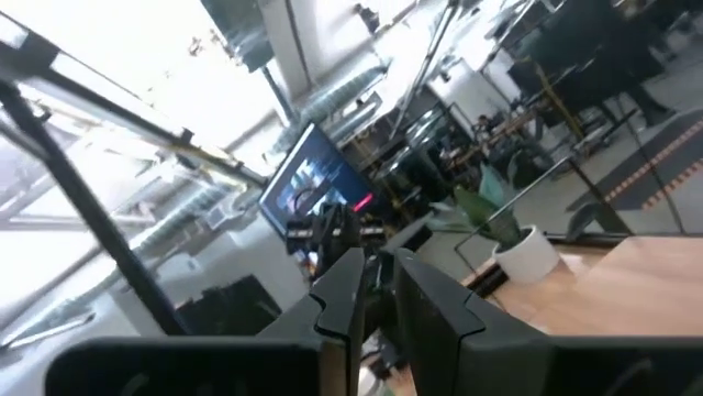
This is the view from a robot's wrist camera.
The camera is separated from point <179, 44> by 264 cm.
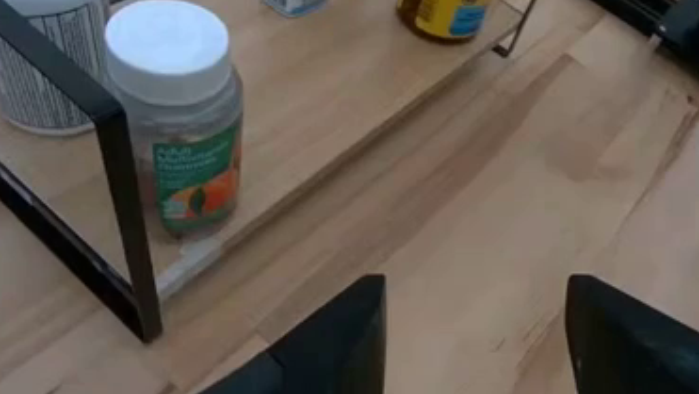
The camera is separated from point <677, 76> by 61 cm.
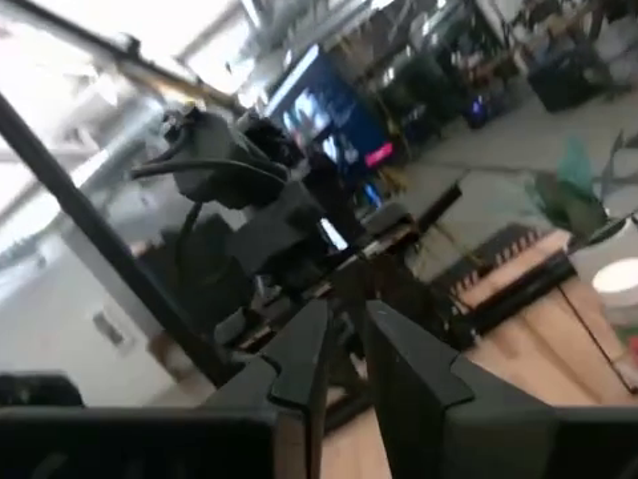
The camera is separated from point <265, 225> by 31 cm.
